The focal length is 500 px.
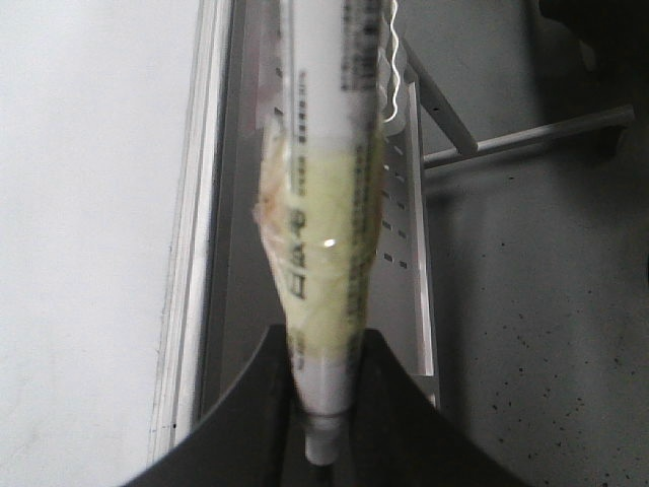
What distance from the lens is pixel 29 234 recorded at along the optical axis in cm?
24.5

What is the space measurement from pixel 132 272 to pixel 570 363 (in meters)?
0.858

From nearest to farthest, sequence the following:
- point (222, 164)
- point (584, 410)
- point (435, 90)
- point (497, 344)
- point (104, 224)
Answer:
point (104, 224) → point (222, 164) → point (435, 90) → point (584, 410) → point (497, 344)

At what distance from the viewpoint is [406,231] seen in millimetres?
650

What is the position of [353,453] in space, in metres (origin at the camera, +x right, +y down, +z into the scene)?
(0.006, 0.047, 0.104)

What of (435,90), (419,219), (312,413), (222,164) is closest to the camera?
(312,413)

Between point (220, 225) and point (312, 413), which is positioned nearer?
point (312, 413)

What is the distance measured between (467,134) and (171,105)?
30.38 inches

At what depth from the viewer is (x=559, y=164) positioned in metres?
1.001

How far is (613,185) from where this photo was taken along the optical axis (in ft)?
3.078

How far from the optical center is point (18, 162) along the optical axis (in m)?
0.255

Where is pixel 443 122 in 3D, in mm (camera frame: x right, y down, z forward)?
(211, -180, 892)

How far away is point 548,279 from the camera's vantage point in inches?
37.45

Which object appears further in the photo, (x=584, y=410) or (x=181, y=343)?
(x=584, y=410)

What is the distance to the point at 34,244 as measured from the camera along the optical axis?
244 mm

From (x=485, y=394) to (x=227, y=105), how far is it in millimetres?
844

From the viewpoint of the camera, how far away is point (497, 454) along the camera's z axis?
910 millimetres

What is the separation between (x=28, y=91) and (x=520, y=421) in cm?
91.9

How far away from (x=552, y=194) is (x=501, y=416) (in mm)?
435

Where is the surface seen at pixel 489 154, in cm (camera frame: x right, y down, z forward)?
(35.4, -14.8, 108.2)

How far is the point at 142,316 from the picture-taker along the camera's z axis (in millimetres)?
245

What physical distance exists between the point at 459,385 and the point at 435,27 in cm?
84.6

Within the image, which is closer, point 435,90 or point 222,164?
point 222,164
